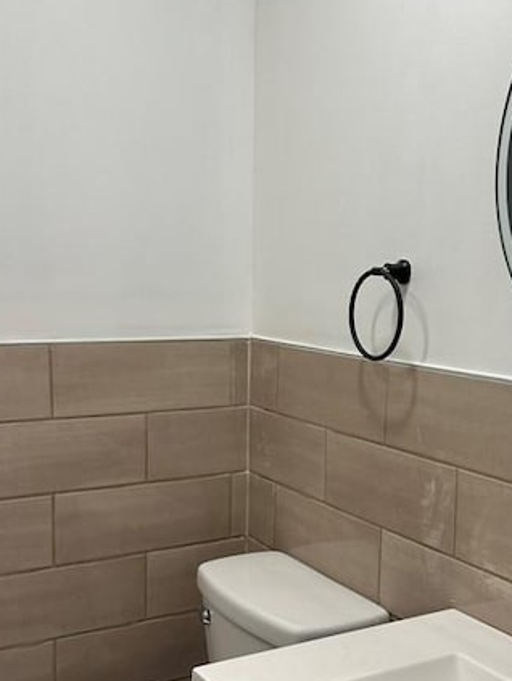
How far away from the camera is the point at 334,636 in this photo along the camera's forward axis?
1574mm

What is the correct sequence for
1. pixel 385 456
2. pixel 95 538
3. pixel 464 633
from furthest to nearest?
pixel 95 538 > pixel 385 456 > pixel 464 633

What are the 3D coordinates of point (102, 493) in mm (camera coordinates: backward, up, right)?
(-2179, -342, -340)

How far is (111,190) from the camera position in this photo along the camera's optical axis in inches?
85.1

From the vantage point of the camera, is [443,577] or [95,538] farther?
[95,538]

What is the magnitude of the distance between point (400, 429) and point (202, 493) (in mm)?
658

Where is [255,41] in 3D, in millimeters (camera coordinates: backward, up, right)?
(-2308, 687, 2)

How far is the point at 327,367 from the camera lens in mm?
2029

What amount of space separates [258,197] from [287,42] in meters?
0.35

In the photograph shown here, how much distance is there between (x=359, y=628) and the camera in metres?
1.78

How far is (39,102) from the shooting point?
208 cm

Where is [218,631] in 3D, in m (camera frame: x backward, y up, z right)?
(-1.99, -0.60, -0.08)

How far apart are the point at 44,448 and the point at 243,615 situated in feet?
1.90

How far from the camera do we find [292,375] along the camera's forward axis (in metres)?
2.16

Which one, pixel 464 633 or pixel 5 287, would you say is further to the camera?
pixel 5 287

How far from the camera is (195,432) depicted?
2277mm

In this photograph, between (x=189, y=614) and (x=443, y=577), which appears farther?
(x=189, y=614)

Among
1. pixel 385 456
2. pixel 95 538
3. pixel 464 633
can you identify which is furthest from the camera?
pixel 95 538

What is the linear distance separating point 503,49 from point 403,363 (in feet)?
1.88

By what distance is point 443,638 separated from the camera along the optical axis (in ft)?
5.03

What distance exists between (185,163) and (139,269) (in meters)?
0.27

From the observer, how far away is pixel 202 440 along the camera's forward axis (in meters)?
2.29

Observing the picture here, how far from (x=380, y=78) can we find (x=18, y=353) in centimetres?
92
